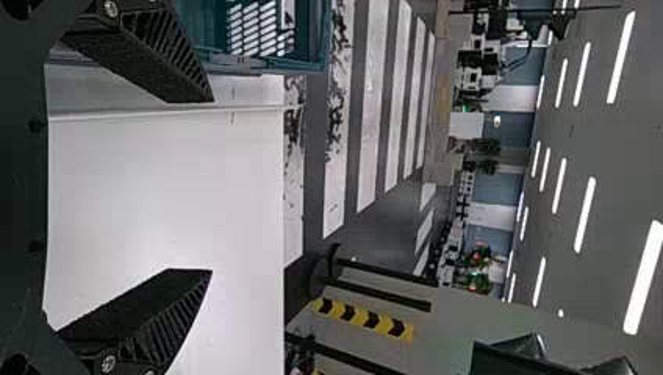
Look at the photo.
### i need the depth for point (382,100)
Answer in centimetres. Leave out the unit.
357.6

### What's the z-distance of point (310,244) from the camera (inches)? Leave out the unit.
99.5

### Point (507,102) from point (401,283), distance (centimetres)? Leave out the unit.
1228.4

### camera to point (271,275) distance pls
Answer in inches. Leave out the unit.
26.3

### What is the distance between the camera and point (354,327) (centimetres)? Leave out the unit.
256.2

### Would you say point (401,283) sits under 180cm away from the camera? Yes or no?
no

